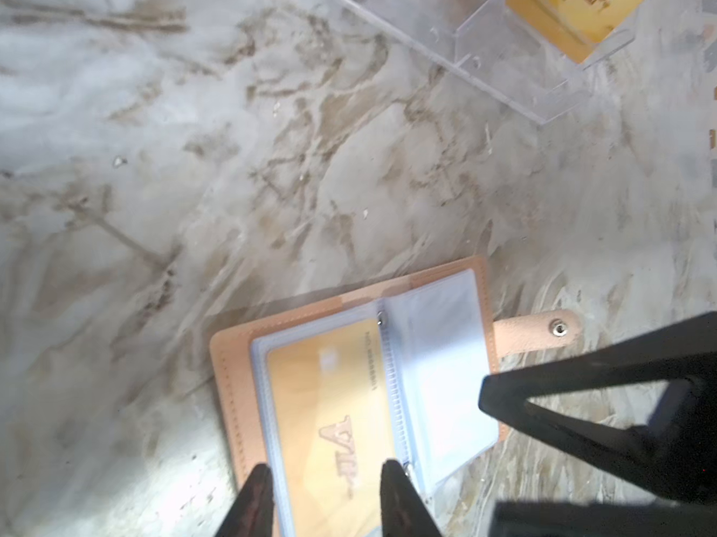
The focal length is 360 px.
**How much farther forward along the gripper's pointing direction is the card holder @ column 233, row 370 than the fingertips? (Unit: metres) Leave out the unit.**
0.042

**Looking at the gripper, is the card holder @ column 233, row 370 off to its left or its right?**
left

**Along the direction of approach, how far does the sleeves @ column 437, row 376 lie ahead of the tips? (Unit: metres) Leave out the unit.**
0.081

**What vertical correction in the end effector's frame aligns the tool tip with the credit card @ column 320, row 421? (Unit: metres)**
down: 0.029

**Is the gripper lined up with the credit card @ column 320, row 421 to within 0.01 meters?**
nope

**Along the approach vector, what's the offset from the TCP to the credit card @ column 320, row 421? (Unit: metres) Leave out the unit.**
0.046

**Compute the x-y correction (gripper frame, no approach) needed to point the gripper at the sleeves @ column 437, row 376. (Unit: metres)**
right: 0.056 / down: 0.038

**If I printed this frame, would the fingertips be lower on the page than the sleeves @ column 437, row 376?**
yep

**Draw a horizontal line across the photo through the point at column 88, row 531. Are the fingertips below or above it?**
above

